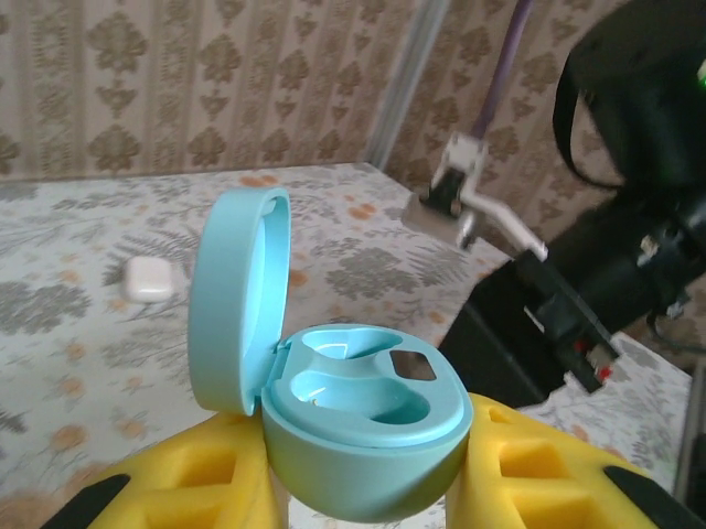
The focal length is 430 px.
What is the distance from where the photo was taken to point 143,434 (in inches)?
12.05

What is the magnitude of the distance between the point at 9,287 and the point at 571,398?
591 millimetres

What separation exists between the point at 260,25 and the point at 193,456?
69.6 cm

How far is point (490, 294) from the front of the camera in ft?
0.681

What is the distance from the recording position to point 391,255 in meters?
0.646

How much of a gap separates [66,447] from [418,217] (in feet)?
0.901

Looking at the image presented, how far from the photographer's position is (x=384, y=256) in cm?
63.7

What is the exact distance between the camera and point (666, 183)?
17.8 centimetres

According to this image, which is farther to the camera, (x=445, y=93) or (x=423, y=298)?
(x=445, y=93)

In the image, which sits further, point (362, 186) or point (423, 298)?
point (362, 186)

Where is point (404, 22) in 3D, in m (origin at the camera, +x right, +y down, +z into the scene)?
(0.094, -0.478, 0.840)

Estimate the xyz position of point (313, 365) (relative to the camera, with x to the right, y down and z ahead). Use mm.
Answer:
(-9, 20, 88)

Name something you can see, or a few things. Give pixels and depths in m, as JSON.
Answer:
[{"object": "white charging case", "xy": [149, 279], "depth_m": 0.407}, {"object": "teal charging case", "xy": [364, 442], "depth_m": 0.063}]

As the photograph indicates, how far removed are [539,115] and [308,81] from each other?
0.419 meters

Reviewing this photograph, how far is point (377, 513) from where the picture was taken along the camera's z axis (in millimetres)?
67

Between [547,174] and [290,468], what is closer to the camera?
[290,468]

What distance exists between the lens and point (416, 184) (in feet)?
3.179

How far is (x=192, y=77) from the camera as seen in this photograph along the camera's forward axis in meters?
0.607
